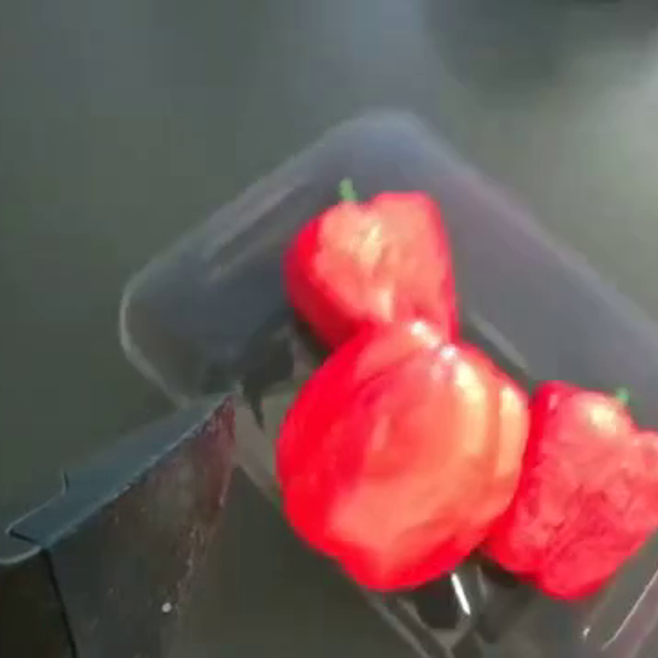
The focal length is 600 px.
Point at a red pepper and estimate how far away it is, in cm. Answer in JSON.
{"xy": [404, 428], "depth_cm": 16.8}
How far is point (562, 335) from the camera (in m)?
0.298
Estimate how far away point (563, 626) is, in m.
0.248
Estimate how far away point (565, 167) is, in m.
0.338
